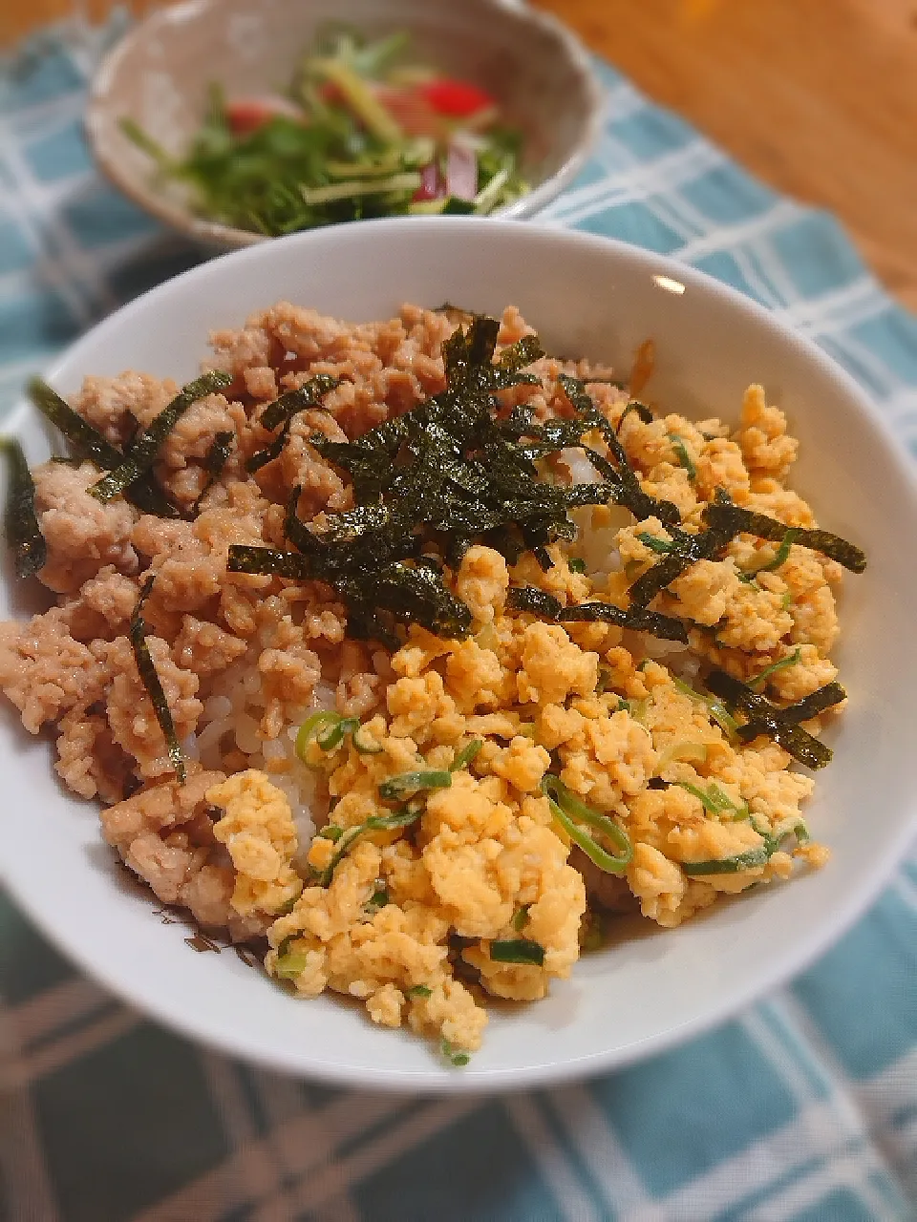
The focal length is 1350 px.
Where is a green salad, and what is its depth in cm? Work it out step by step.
Pixel: (349, 144)
Endpoints: (151, 156), (518, 134)
Size in pixels = sqrt((518 - 151)**2 + (156 - 134)**2) = 368 px
Real size ~ 10.0 cm
Distance = focal length * real size / size in pixels = 1350 * 10.0 / 368 = 36.7 cm
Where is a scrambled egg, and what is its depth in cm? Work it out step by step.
Pixel: (531, 729)
Endpoints: (296, 989), (810, 519)
Size in pixels = sqrt((810 - 296)**2 + (989 - 519)**2) = 696 px
Real size ~ 11.5 cm
Distance = focal length * real size / size in pixels = 1350 * 11.5 / 696 = 22.3 cm
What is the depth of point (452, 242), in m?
0.26
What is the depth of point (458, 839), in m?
0.21
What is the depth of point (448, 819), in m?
0.22
